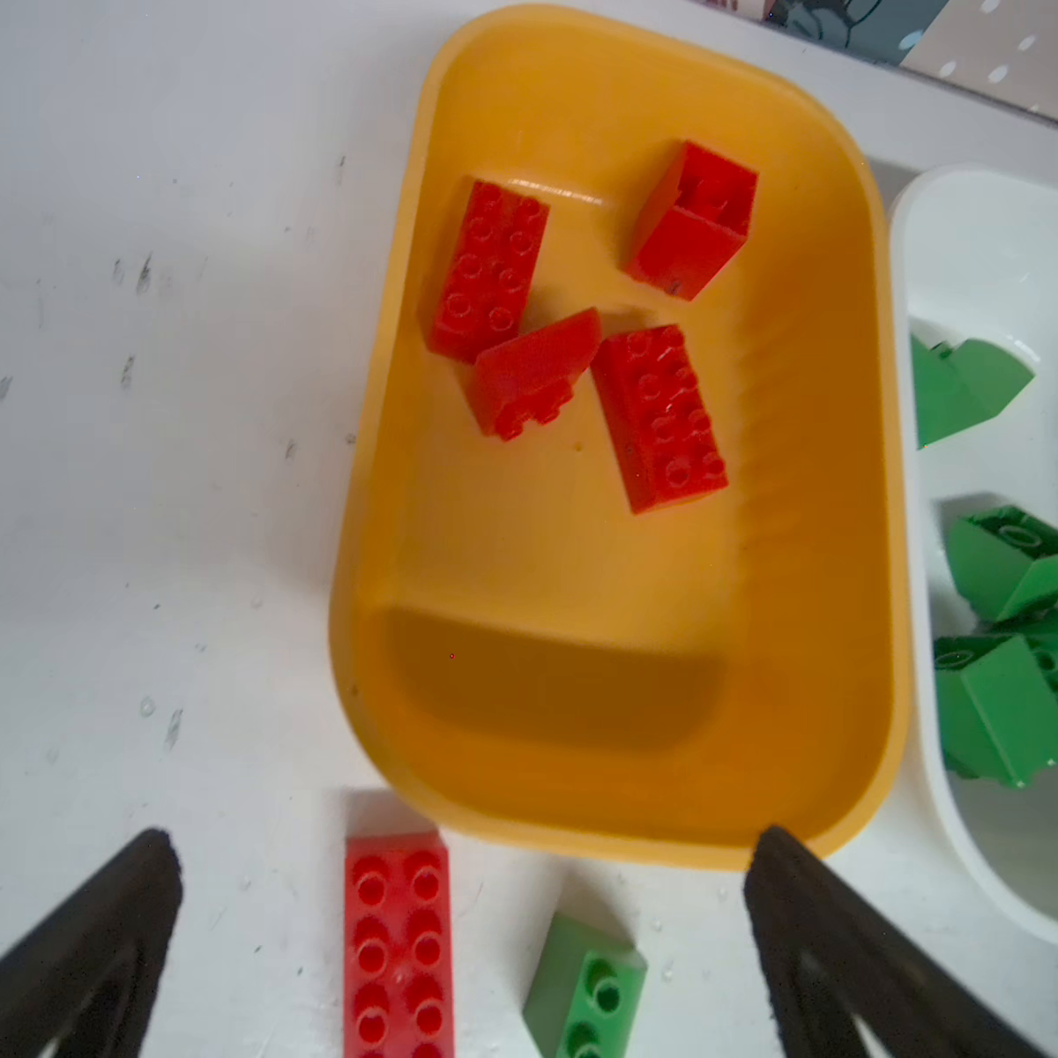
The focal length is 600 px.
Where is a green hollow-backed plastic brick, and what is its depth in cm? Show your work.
Position in the image: (588, 979)
Opposite edges: (533, 980), (635, 1010)
Span in pixels = √((635 − 533)² + (1010 − 980)²) = 106 px
Physical span ≈ 3.3 cm
Depth = focal length × physical span ÷ span in pixels = 600 × 3.3 ÷ 106 = 18.7 cm
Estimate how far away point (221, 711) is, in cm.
19.6
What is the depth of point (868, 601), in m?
0.179
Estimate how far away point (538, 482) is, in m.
0.229
